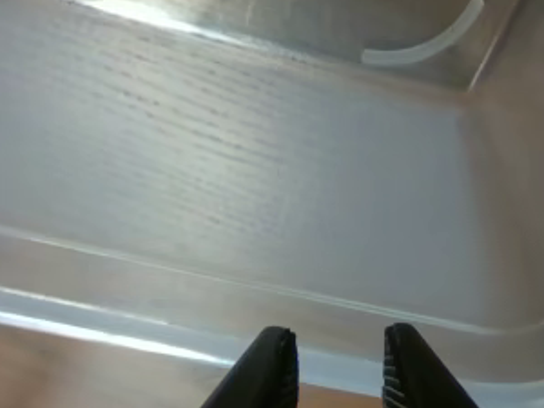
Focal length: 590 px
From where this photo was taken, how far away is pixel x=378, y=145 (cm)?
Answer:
19.5 cm
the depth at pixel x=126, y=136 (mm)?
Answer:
205 mm
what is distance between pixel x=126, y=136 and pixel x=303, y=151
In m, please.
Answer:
0.061 m
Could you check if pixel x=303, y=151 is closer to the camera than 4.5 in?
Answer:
no
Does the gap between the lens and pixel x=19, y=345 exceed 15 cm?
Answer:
yes
